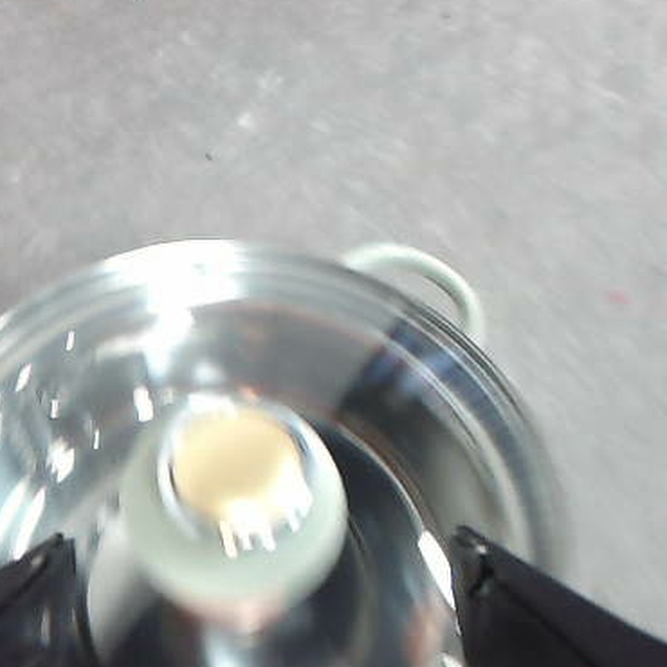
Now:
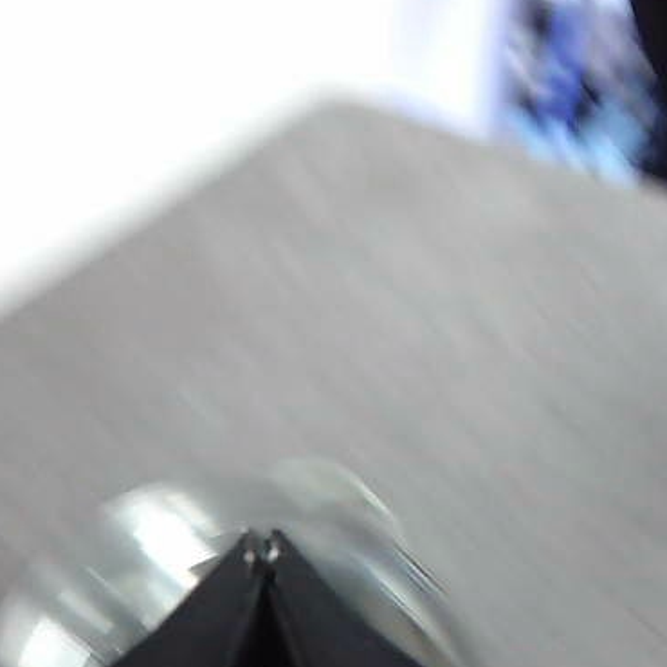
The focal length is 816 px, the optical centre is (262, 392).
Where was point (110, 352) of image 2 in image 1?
[143, 3]
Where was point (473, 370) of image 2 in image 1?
[609, 130]
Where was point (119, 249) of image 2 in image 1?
out of view
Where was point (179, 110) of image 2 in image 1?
out of view
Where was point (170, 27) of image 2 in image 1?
out of view
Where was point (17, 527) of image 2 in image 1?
out of view
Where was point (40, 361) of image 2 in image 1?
out of view
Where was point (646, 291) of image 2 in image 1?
out of view
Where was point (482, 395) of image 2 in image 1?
[612, 166]
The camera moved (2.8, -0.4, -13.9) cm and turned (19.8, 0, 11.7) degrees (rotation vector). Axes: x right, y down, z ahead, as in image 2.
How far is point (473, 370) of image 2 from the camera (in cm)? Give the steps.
Match in image 1: (609, 130)
Lens distortion: small
Without the rotation = (609, 130) rotated by (-19.8, 0, -11.7) degrees = (559, 358)
Disparity in x = 559 − 473 = 86 px
Pixels from centre = 559 − 262 = 297 px
Depth = (focal length × move right − pixels from centre × move ahead) ÷ disparity = (816 × 2.8 − 297 × (-13.9)) ÷ 86 = (2284.8 − (-4128.3)) ÷ 86 = 6413.1 ÷ 86 = 74.6 cm
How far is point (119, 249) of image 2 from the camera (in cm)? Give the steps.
Match in image 1: out of view, so can't triangulate
Depth by eye ≈ 92.8 cm
